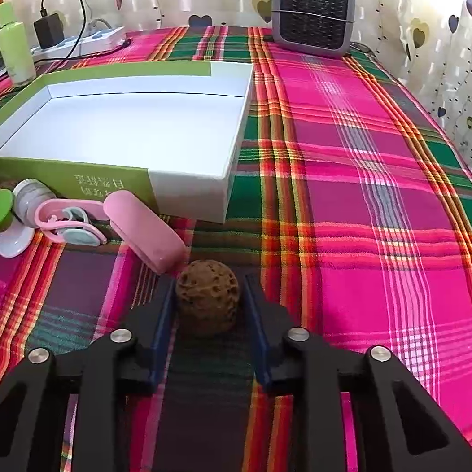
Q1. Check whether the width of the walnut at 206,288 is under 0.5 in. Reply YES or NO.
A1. NO.

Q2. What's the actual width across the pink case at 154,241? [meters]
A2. Best guess: 0.02 m.

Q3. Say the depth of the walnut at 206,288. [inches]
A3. About 4 in.

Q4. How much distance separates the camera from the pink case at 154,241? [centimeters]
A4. It's about 12 cm away.

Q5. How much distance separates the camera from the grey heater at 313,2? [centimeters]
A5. 27 cm, roughly.

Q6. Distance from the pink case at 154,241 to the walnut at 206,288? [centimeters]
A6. ~3 cm

